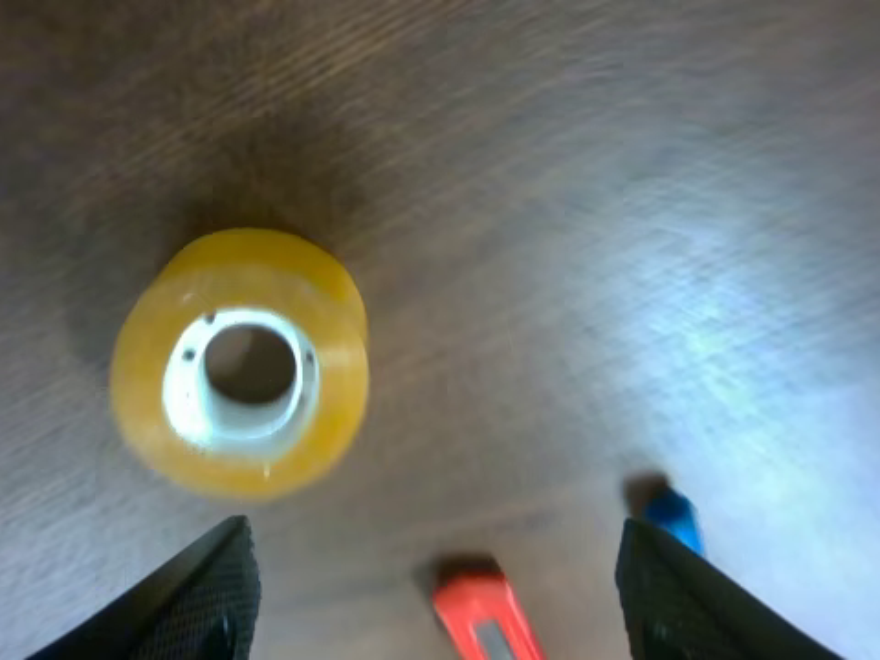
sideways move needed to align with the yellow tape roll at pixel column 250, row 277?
35 mm left.
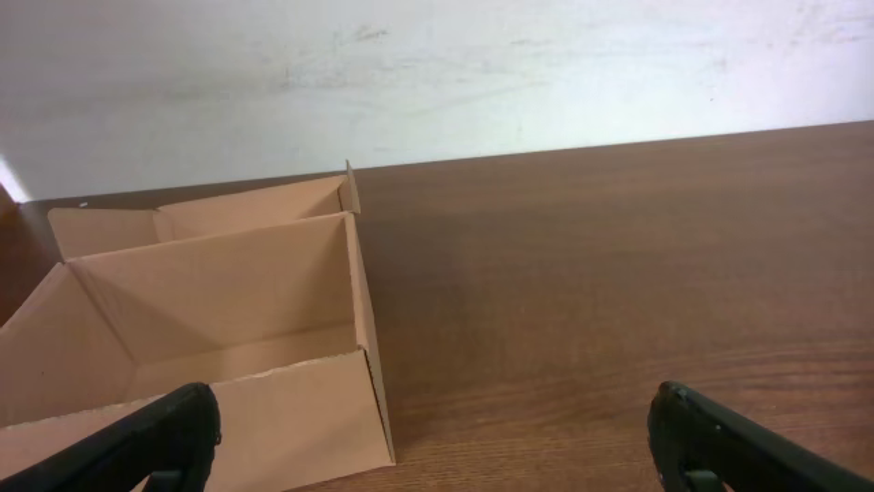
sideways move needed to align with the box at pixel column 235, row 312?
155 mm left.
